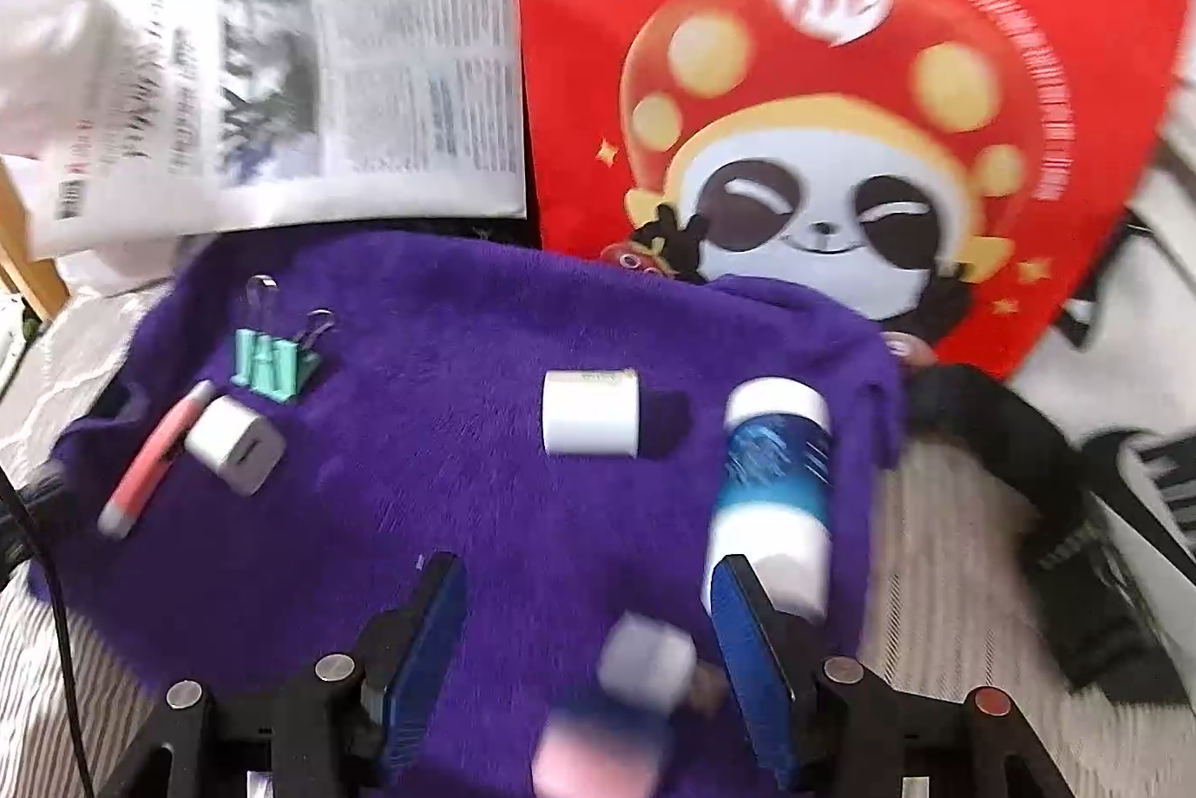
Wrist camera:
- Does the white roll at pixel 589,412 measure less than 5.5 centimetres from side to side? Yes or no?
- yes
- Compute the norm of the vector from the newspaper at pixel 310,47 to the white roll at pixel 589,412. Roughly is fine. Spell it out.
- twenty centimetres
